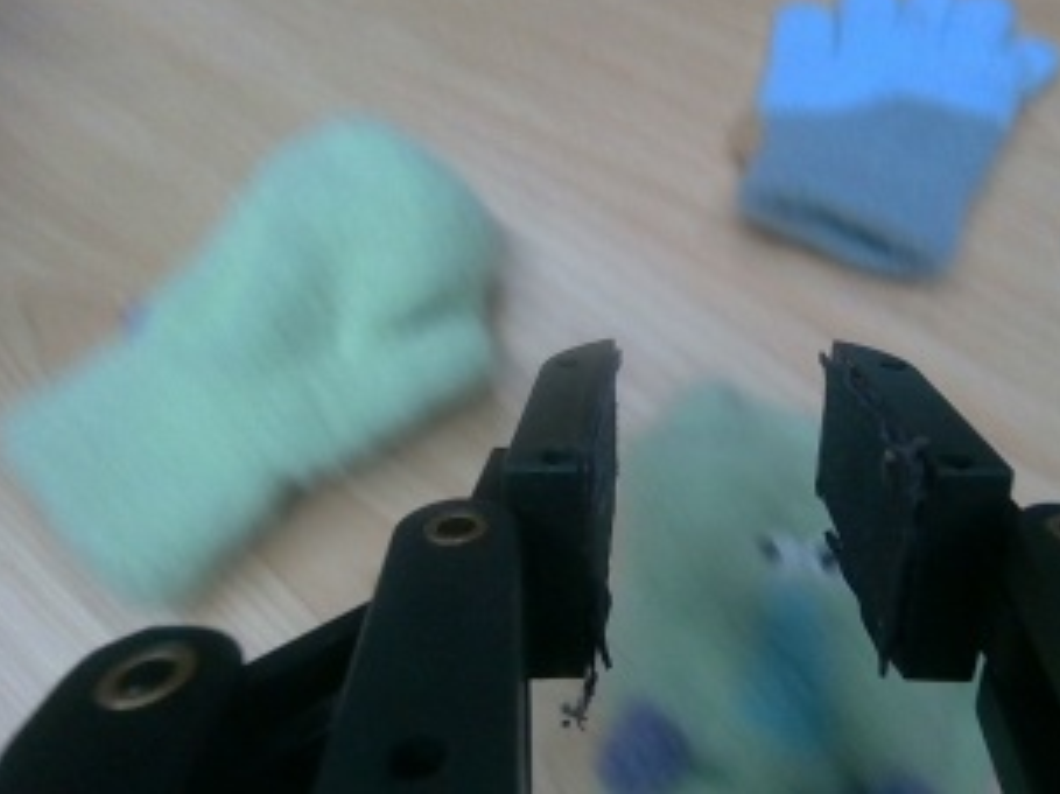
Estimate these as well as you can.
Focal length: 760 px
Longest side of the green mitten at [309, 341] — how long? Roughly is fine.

Maybe 11 centimetres.

